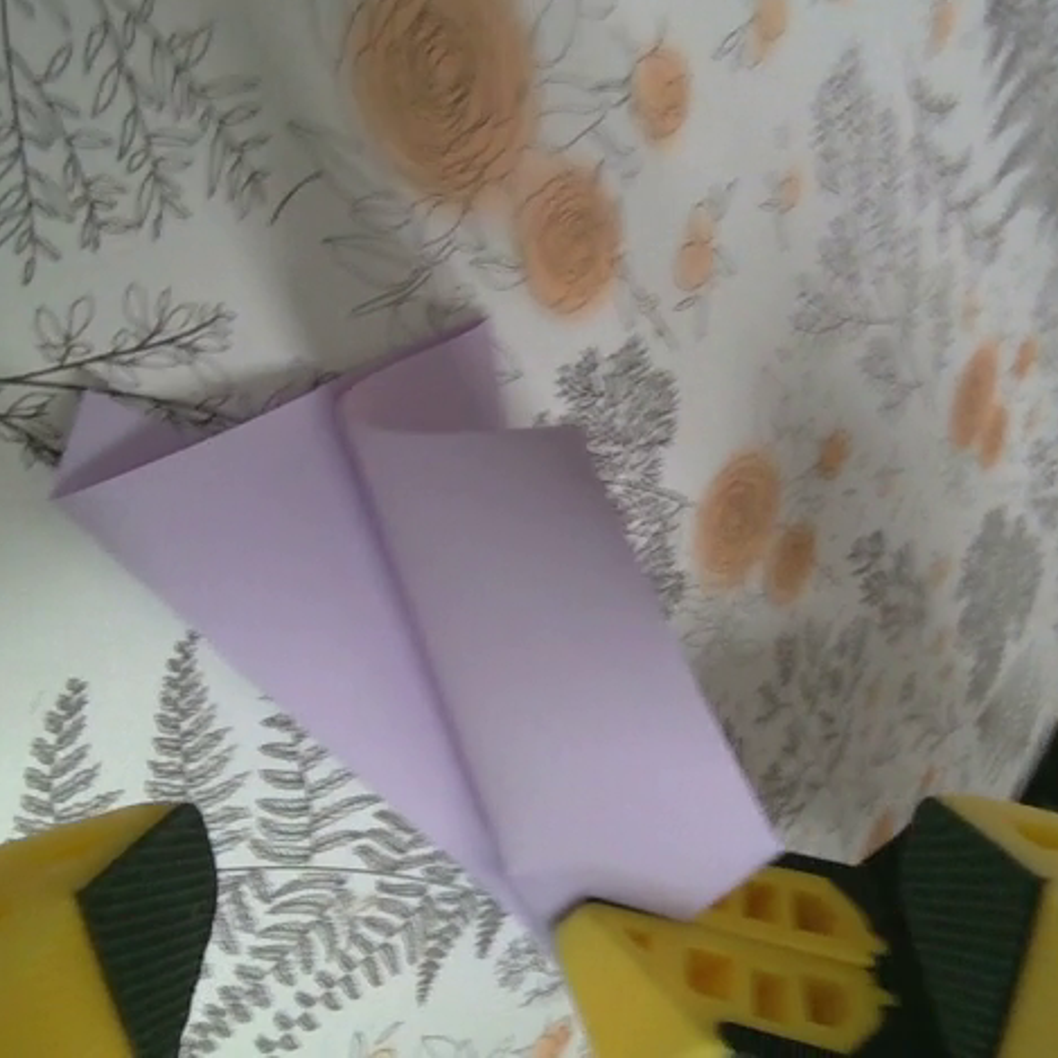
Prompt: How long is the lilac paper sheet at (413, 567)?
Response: Physically, the lilac paper sheet at (413, 567) is about 4.7in in length.

